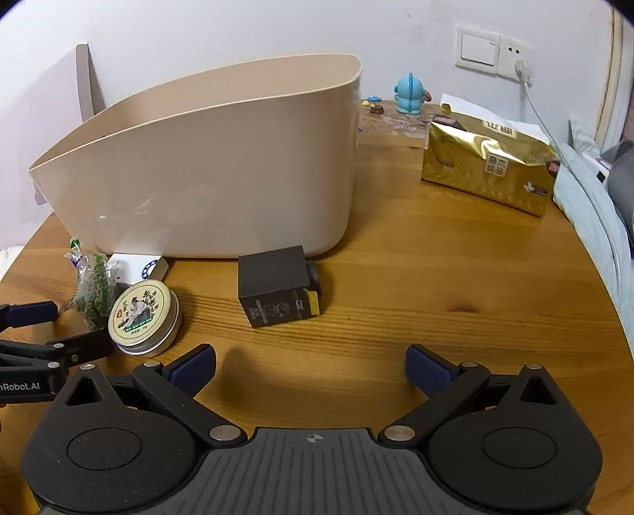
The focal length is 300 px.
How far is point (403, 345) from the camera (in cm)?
16.2
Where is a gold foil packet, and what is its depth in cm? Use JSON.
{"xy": [491, 166], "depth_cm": 21.6}
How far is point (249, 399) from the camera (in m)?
0.147
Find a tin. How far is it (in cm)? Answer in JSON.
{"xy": [145, 317], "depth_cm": 16.4}
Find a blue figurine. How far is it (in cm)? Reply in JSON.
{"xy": [410, 94], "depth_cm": 38.8}
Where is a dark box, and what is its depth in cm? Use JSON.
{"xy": [277, 291], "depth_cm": 15.5}
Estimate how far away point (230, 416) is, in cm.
14.1
